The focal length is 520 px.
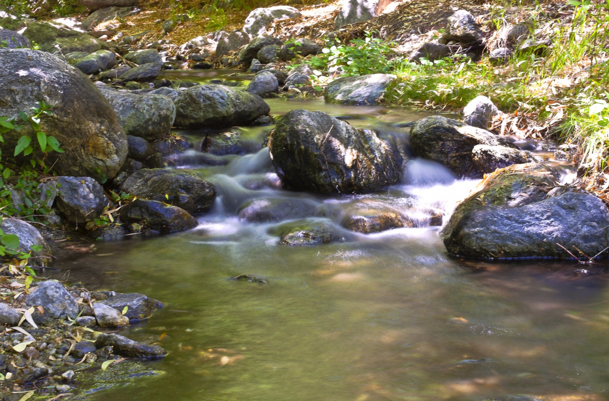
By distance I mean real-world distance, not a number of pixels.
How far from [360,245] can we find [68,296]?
227cm

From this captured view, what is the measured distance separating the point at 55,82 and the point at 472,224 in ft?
11.8

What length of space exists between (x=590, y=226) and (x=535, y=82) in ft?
12.3

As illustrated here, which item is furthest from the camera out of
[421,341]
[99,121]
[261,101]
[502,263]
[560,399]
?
[261,101]

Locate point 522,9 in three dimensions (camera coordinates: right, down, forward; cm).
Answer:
(396, -348, 946)

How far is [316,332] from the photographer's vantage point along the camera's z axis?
2707 millimetres

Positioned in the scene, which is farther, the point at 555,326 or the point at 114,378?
the point at 555,326

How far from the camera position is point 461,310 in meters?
2.97

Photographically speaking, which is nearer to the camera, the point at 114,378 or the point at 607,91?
the point at 114,378

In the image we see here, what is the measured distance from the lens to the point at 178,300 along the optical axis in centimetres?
316

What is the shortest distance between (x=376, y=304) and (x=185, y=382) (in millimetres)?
1265

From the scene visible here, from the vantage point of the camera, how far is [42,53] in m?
4.55

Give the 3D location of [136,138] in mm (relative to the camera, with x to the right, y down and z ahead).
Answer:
(-1744, -643, 5410)

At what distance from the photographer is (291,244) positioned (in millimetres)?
4301

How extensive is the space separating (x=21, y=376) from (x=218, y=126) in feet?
16.0

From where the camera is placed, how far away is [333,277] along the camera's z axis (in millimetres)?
3512

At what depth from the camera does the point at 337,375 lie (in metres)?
2.27

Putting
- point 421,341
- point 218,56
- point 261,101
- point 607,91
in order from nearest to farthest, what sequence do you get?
point 421,341, point 607,91, point 261,101, point 218,56

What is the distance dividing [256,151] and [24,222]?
307 centimetres

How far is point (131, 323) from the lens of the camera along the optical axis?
2.80 m

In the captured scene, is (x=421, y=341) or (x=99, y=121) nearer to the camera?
(x=421, y=341)

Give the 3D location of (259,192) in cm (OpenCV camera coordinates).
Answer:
(-47, -8, 547)

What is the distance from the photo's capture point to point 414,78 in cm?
841
